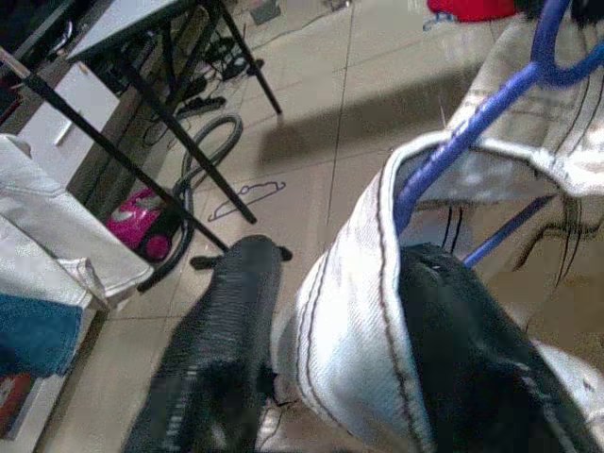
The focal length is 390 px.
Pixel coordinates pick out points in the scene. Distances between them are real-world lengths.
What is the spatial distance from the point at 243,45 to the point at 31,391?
46.16 inches

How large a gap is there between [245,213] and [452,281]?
3.526 ft

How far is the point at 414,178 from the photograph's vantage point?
82 millimetres

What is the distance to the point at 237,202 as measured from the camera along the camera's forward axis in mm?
1086

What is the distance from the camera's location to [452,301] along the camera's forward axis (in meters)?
0.064

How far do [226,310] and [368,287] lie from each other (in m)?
0.026

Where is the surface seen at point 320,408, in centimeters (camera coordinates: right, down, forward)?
(0.4, 3.9, 8.1)

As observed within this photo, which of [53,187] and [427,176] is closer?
[427,176]

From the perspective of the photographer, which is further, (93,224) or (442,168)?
(93,224)

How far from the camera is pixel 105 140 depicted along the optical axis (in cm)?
81.8

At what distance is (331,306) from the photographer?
0.263ft

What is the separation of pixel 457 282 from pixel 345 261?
23mm

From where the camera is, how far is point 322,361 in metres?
0.078

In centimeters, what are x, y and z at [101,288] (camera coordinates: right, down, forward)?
(-35.8, 11.1, 67.6)

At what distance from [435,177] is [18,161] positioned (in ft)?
2.217

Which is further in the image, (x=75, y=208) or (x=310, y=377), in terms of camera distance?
(x=75, y=208)

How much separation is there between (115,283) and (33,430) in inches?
25.64

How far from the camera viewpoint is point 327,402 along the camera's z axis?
78 mm

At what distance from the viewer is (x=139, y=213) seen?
46.87 inches

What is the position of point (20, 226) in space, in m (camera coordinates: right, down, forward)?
(-0.450, 0.001, 0.607)

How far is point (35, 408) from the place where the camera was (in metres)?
1.016
